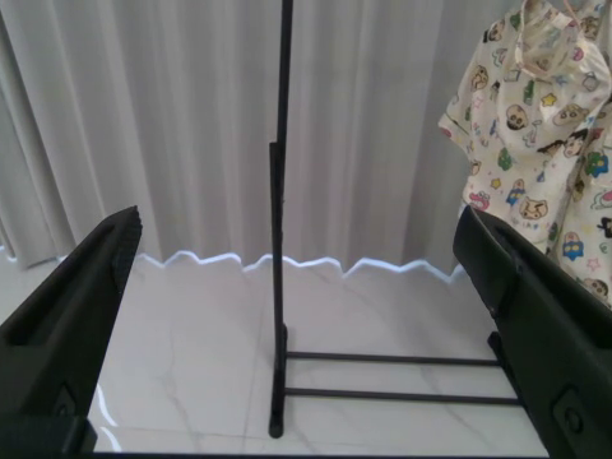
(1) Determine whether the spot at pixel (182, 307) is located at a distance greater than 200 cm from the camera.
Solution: No
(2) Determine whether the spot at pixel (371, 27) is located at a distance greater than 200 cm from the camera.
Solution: No
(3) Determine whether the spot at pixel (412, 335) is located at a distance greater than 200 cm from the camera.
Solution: No
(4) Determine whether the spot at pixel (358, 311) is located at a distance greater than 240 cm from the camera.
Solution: No
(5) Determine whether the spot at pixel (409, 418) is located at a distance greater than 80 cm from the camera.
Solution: Yes
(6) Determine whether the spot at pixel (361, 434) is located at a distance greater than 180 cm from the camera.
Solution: No
